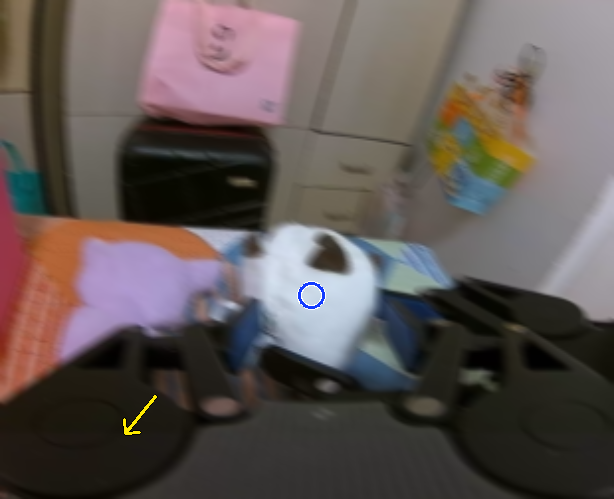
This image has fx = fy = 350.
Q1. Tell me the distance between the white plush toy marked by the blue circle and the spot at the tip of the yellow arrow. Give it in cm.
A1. About 11.2cm.

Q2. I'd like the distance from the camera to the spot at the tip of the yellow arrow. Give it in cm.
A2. About 5.1cm.

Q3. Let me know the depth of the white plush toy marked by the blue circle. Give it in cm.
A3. About 15.6cm.

